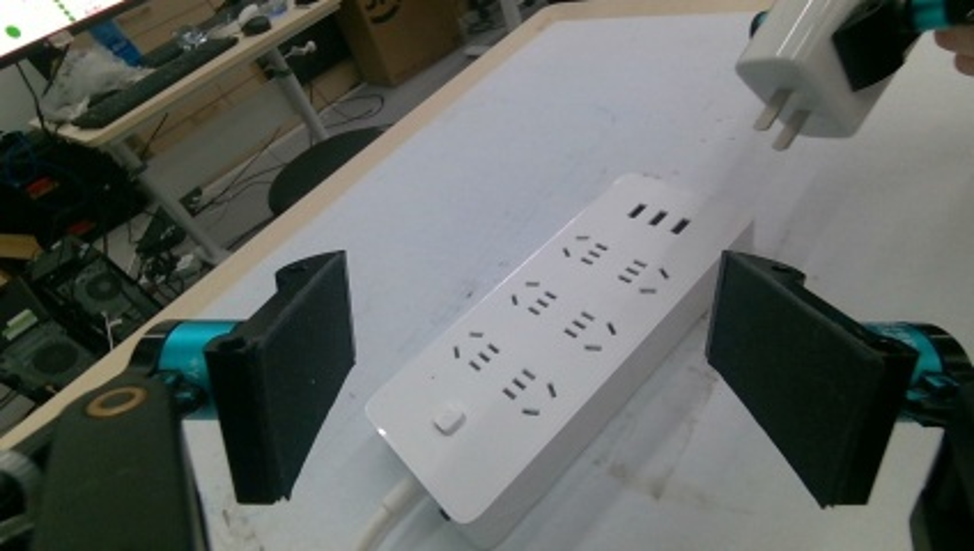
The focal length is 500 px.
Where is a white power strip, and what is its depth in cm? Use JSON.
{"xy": [552, 345], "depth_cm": 23.9}
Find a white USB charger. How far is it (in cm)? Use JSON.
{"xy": [805, 63], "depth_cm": 15.8}
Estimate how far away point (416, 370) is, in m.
0.252
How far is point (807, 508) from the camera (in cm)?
18.7
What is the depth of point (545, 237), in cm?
34.2
